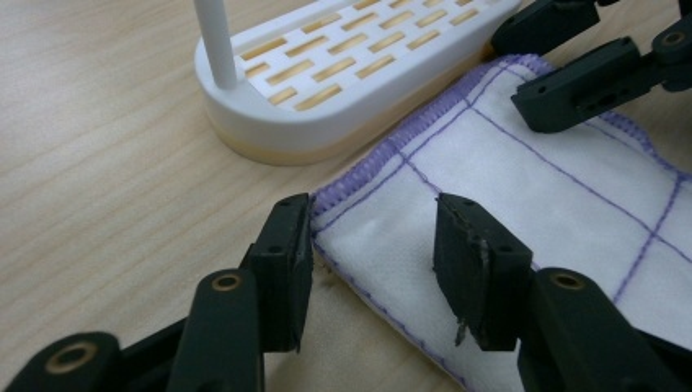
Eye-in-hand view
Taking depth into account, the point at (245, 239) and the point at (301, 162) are 0.035 metres apart.
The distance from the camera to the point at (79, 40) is 0.158 metres.
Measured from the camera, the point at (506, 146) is 0.140 metres away.
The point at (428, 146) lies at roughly 0.133 metres from the camera.
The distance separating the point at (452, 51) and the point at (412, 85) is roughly 0.025 metres.
